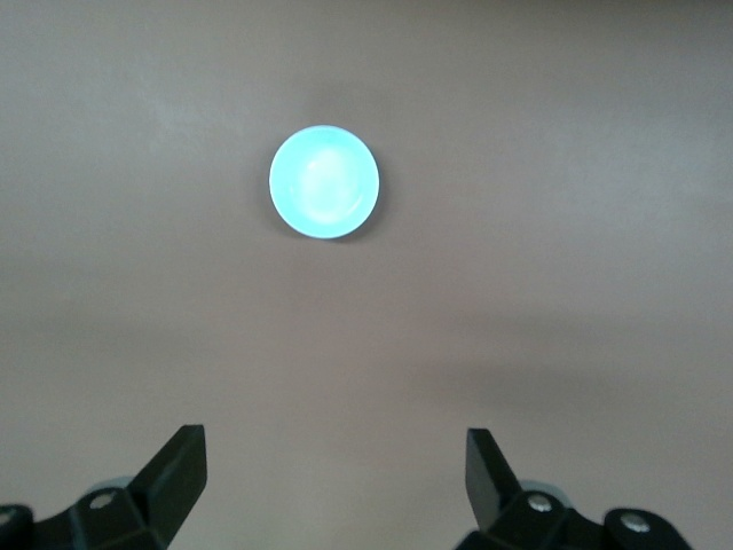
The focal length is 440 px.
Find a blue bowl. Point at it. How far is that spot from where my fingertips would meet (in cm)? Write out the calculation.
Where the fingertips would meet: at (340, 438), depth ≈ 16.4 cm
Blue bowl: at (323, 182), depth ≈ 50.9 cm
Ahead = object depth − fingertip depth = 50.9 − 16.4 = 34.5 cm
Right of the fingertips ≈ -4.2 cm
Down from the fingertips ≈ -16.8 cm
Straight-line distance = √(ahead² + right² + down²) = √(34.5² + (-4.2)² + (-16.8)²) = 38.6 cm
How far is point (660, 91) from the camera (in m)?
0.51
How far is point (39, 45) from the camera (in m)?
0.49
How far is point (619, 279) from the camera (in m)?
0.54
